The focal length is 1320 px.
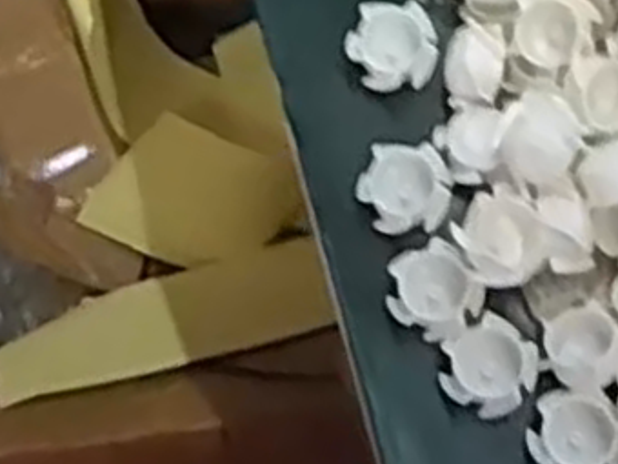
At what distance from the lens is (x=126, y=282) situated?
100.8 centimetres

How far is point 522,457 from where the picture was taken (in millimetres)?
450

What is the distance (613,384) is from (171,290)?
0.57 metres

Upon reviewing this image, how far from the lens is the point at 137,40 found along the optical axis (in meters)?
1.08

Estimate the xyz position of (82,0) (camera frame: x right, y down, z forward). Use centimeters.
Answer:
(-17.1, -17.5, 100.5)

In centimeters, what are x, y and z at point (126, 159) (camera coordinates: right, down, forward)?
(-14.1, -5.7, 102.9)

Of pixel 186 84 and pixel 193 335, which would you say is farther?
pixel 186 84

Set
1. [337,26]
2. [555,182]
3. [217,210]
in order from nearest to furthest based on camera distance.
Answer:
[555,182]
[337,26]
[217,210]

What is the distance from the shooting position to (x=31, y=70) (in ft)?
3.45

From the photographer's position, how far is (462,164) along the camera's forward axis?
0.47m

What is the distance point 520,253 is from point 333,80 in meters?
0.10

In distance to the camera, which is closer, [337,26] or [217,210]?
[337,26]

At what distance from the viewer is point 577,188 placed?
1.478 ft

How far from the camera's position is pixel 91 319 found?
0.95 m

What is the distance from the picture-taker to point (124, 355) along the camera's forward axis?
91.0 centimetres

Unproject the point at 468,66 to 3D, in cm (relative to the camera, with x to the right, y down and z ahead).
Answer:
(5.8, -6.0, 47.4)

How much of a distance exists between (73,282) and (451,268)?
62.9 centimetres

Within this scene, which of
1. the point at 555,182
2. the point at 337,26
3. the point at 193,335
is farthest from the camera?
the point at 193,335

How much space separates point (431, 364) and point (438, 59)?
0.11 m

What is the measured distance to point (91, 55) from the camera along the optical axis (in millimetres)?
1017

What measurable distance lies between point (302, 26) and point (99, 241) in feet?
1.83

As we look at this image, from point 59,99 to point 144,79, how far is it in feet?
0.23
